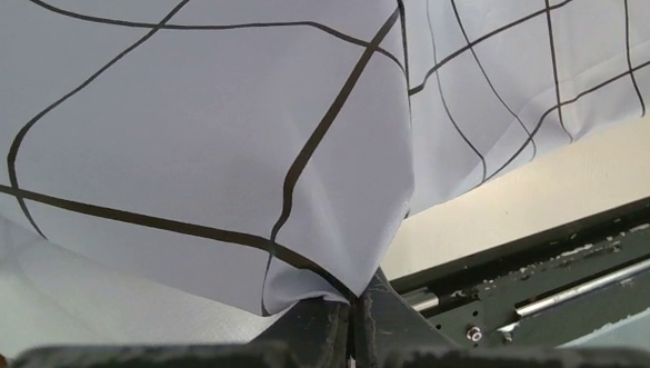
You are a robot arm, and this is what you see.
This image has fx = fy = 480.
Q: Could you estimate how far point <255, 51> is from the camera?
a) 27.1cm
b) 16.7cm
A: a
Q: how far is it point <340, 279> to point <139, 2>
a) 6.9cm
b) 12.7cm
c) 23.4cm
A: c
Q: So how far away from us is point <139, 2> in this picture?
a) 16.9cm
b) 27.8cm
A: b
Q: Can you tell how far point <323, 299> is from the camera?
a) 20.6cm
b) 14.3cm
c) 29.5cm
d) 9.9cm
A: d
Q: Compare point <340, 279> with point <135, 78>: which one is closer to the camera?
a) point <135, 78>
b) point <340, 279>
A: b
Q: What distance separates point <323, 299> from point <135, 78>?
a) 31.8cm
b) 73.8cm
c) 20.9cm
d) 48.4cm
A: c
Q: Tell me the distance from the viewpoint to point <7, 195>.
a) 5.2cm
b) 2.3cm
c) 24.9cm
d) 11.3cm
A: c
Q: Compute the norm of the vector from point <466, 200> to point <7, 195>.
a) 147.0cm
b) 32.3cm
c) 53.6cm
d) 88.8cm
A: b
